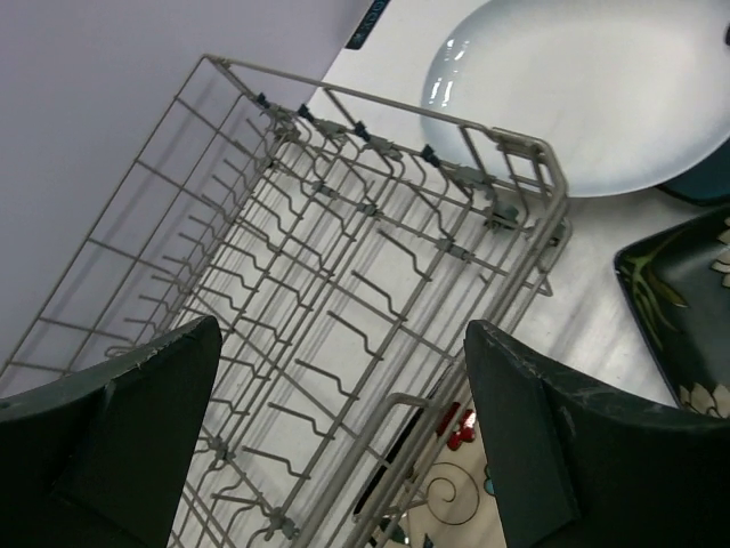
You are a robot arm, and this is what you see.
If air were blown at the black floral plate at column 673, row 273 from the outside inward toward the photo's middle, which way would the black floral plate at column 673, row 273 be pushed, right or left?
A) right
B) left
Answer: B)
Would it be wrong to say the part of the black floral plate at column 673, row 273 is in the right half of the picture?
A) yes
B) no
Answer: B)
